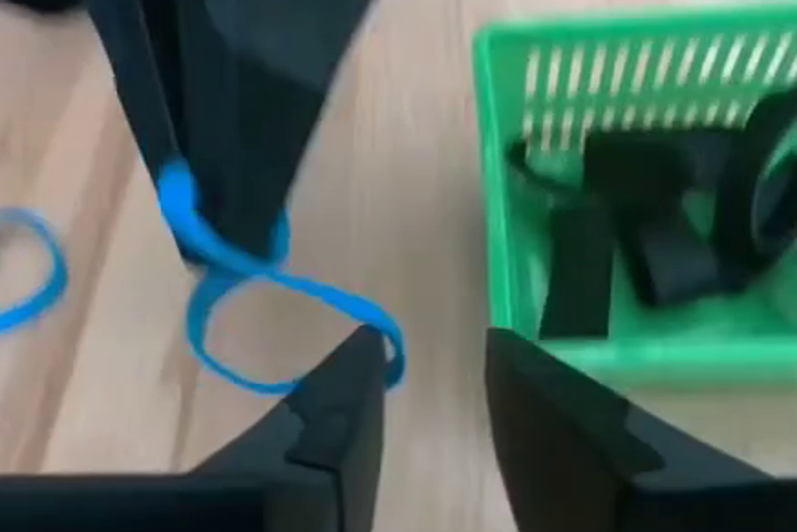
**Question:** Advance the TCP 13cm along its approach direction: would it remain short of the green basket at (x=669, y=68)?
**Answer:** no

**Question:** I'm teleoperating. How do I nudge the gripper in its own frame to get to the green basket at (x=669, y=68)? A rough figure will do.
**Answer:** right 8cm / up 4cm / forward 11cm

